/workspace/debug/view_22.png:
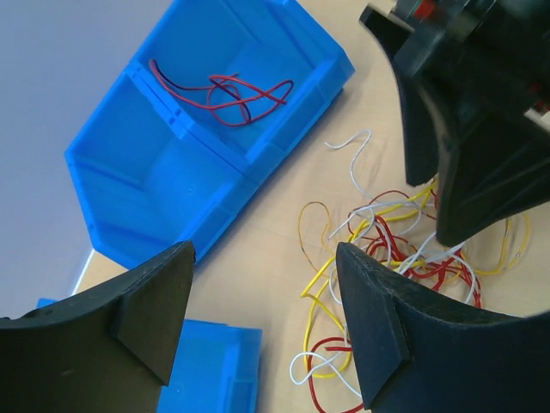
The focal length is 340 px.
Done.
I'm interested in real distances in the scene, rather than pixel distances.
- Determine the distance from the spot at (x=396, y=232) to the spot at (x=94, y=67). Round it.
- The real-world distance between the spot at (x=396, y=232) and the spot at (x=94, y=67) is approximately 19in.
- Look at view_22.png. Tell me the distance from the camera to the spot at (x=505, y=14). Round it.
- The distance from the camera to the spot at (x=505, y=14) is 5in.
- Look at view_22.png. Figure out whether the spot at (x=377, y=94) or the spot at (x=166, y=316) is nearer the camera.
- Between the spot at (x=166, y=316) and the spot at (x=377, y=94), the one more in the foreground is the spot at (x=166, y=316).
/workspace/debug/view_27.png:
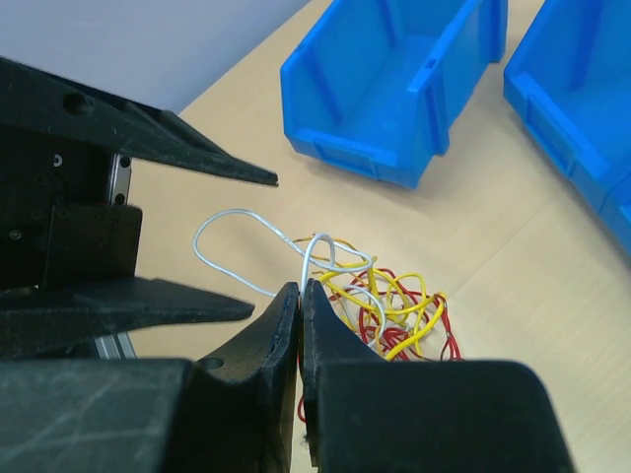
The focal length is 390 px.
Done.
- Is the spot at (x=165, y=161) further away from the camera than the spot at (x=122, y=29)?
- No
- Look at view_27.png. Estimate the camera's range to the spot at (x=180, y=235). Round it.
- From the lens, the spot at (x=180, y=235) is about 19in away.
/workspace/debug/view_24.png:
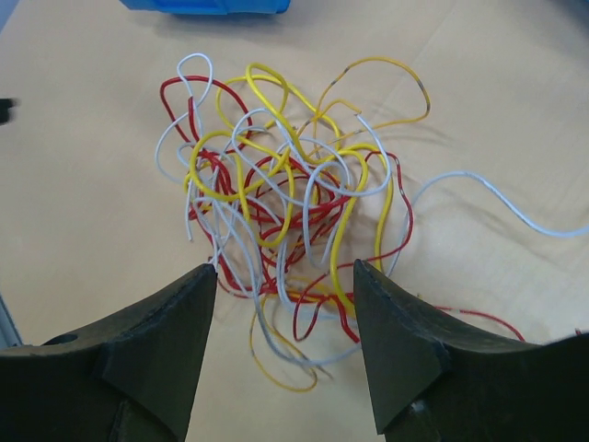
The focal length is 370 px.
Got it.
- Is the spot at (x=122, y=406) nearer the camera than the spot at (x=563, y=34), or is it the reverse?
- When the spot at (x=122, y=406) and the spot at (x=563, y=34) are compared by distance to the camera, the closer is the spot at (x=122, y=406).
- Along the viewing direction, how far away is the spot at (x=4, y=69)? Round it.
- The camera depth at the spot at (x=4, y=69) is 17in.
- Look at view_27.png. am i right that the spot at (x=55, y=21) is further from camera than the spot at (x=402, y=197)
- Yes
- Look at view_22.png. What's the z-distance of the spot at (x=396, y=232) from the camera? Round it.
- Looking through the camera, the spot at (x=396, y=232) is about 11in away.
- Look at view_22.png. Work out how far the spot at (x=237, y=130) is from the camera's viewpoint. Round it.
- Relative to the camera, the spot at (x=237, y=130) sits at a depth of 17in.
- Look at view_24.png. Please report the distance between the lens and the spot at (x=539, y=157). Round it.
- Seen from the camera, the spot at (x=539, y=157) lies at a depth of 7in.
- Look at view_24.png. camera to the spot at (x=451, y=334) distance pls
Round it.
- Looking through the camera, the spot at (x=451, y=334) is about 3in away.
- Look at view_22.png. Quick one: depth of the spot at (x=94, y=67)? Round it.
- Seen from the camera, the spot at (x=94, y=67) lies at a depth of 19in.
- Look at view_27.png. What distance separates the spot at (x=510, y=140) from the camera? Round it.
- The camera sees the spot at (x=510, y=140) at a depth of 15in.
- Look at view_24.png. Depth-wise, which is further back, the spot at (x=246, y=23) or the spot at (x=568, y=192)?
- Looking at the spot at (x=246, y=23) and the spot at (x=568, y=192), the one further back is the spot at (x=246, y=23).
